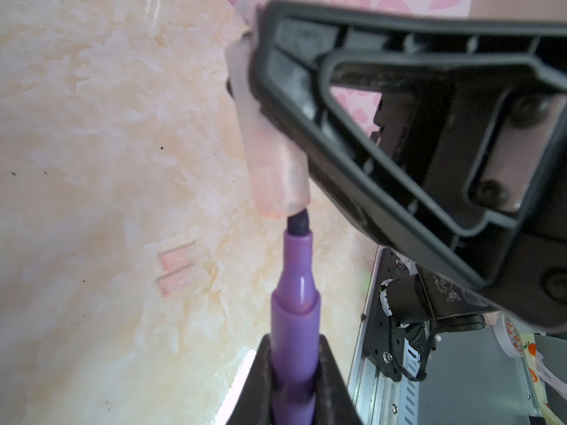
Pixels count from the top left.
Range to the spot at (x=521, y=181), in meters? 0.059 m or so.
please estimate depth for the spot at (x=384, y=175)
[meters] It's about 0.058 m away.
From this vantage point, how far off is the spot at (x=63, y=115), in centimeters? The camera is 23.1 cm from the spot at (x=63, y=115).
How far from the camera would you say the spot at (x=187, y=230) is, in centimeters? 25.3 cm, roughly.
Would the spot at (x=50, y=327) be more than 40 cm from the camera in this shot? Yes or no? No.
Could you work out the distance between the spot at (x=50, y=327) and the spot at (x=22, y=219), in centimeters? 7.9 cm or so.
